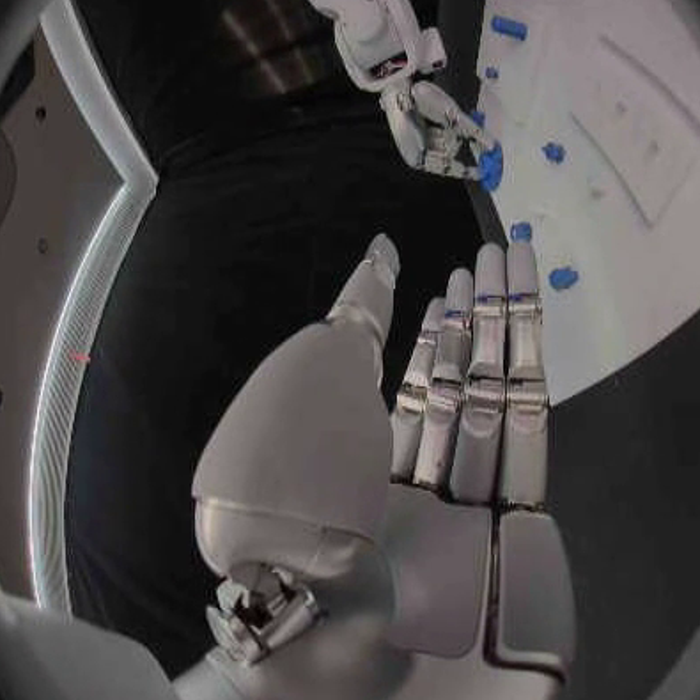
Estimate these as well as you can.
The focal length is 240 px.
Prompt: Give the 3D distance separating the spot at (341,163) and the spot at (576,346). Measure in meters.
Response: It's about 1.162 m.

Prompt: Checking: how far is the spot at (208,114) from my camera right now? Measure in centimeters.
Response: It's 108.0 cm away.

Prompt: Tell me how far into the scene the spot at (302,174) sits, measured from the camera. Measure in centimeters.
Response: 103.7 cm from the camera.

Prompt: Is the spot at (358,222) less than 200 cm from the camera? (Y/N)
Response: Y

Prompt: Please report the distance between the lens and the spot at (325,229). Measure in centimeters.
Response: That's 88.2 cm.

